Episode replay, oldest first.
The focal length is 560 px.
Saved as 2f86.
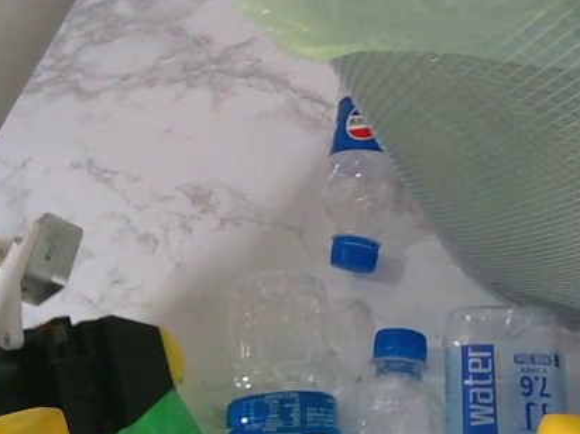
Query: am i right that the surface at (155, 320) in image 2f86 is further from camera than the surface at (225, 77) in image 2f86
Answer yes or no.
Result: no
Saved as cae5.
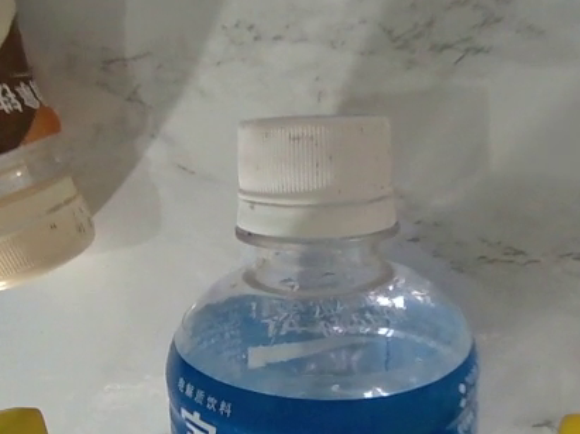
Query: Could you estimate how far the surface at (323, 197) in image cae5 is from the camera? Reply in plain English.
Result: The distance from the camera to the surface at (323, 197) in image cae5 comes out to 10.0 cm.
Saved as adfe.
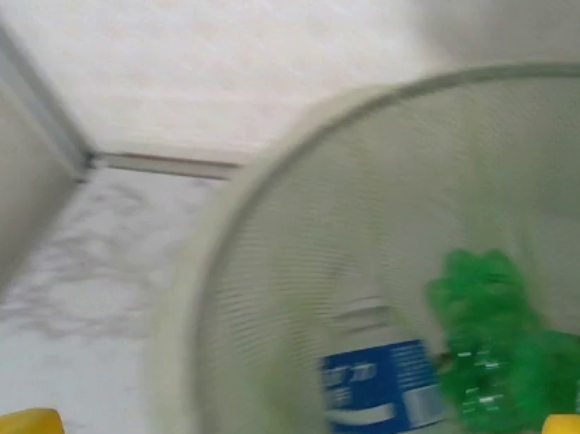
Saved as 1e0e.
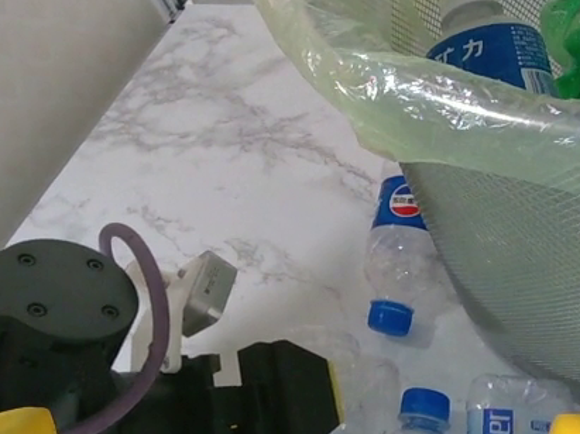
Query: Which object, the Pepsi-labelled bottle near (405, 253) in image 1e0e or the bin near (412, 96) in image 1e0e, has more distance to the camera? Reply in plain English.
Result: As for the Pepsi-labelled bottle near (405, 253) in image 1e0e and the bin near (412, 96) in image 1e0e, the farther away is the Pepsi-labelled bottle.
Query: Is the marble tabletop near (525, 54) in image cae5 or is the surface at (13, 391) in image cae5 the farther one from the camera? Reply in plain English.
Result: Measured from the camera, the farther of the marble tabletop near (525, 54) in image cae5 and the surface at (13, 391) in image cae5 is the surface at (13, 391) in image cae5.
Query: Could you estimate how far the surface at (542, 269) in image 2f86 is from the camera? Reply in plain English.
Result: The camera sees the surface at (542, 269) in image 2f86 at a depth of 23.5 cm.
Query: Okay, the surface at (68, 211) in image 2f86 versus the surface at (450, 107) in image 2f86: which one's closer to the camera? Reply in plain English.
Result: Looking at the surface at (68, 211) in image 2f86 and the surface at (450, 107) in image 2f86, what sits nearer the lens is the surface at (450, 107) in image 2f86.
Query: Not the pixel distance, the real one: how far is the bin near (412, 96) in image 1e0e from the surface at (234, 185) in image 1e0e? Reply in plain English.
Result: distance from the bin near (412, 96) in image 1e0e to the surface at (234, 185) in image 1e0e is roughly 42.4 cm
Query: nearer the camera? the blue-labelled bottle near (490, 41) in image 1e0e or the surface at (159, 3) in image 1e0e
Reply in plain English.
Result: When the blue-labelled bottle near (490, 41) in image 1e0e and the surface at (159, 3) in image 1e0e are compared by distance to the camera, the closer is the blue-labelled bottle near (490, 41) in image 1e0e.
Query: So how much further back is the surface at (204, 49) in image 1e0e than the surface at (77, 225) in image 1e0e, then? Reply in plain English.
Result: The depth of the surface at (204, 49) in image 1e0e exceeds that of the surface at (77, 225) in image 1e0e by 10.5 cm.
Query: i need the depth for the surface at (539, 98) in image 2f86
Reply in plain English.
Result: The camera sees the surface at (539, 98) in image 2f86 at a depth of 12.2 cm.
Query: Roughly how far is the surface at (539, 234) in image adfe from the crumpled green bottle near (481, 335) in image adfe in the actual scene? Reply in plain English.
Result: The real-world distance between the surface at (539, 234) in image adfe and the crumpled green bottle near (481, 335) in image adfe is approximately 8.4 cm.
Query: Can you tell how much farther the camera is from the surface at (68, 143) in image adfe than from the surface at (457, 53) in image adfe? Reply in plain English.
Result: The distance from the camera to the surface at (68, 143) in image adfe exceeds that to the surface at (457, 53) in image adfe by 33.9 cm.
